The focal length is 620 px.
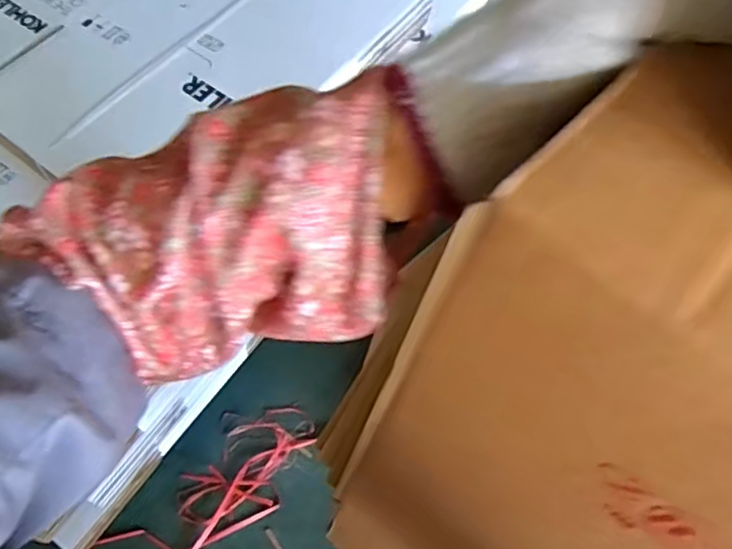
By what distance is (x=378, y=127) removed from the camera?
222mm

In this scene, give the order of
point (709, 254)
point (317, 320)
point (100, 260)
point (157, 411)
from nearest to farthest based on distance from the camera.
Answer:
point (709, 254) < point (100, 260) < point (317, 320) < point (157, 411)

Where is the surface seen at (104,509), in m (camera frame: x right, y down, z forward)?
(-0.477, 0.429, 1.065)

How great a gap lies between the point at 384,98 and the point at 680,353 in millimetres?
121

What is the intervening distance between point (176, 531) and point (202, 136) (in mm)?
1204

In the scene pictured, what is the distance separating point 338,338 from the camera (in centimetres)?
28.3

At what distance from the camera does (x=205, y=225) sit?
0.238m

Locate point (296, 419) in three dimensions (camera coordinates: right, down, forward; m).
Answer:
(-0.154, 0.313, 1.322)

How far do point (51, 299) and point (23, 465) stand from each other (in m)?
0.077

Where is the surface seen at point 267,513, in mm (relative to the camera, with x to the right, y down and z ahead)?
(-207, 496, 1259)

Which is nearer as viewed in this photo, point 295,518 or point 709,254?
point 709,254

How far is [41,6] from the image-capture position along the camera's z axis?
115.4cm

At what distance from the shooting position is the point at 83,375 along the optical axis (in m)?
0.241

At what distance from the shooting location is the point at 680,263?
0.540ft

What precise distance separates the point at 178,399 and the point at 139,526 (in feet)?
1.160

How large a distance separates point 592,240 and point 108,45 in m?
1.184

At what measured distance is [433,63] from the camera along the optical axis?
21.6 cm

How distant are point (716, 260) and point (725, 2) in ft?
0.269

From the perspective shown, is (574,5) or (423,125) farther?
(423,125)

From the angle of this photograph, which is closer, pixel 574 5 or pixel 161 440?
pixel 574 5

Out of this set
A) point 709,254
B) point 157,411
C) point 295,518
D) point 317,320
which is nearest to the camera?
point 709,254

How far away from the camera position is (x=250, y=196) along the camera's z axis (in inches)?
9.13

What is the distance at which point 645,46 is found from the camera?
199 mm
